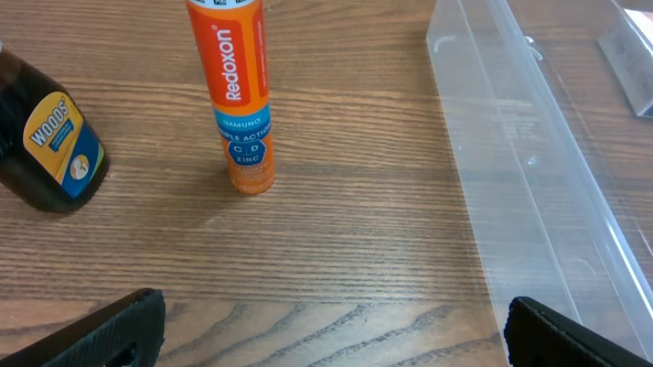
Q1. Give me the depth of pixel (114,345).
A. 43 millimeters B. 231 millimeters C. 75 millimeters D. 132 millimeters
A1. C. 75 millimeters

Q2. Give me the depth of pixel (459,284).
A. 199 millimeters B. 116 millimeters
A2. A. 199 millimeters

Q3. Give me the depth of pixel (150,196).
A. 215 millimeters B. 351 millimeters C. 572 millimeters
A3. A. 215 millimeters

